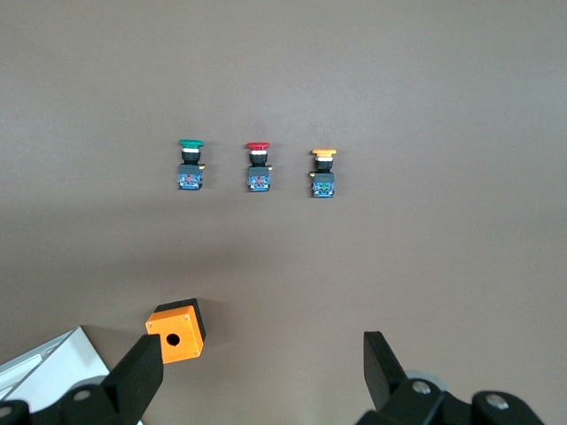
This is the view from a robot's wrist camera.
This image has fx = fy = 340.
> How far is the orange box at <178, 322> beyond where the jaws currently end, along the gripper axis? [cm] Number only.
36.8
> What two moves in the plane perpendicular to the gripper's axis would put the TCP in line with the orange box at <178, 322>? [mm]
157 left; 158 down
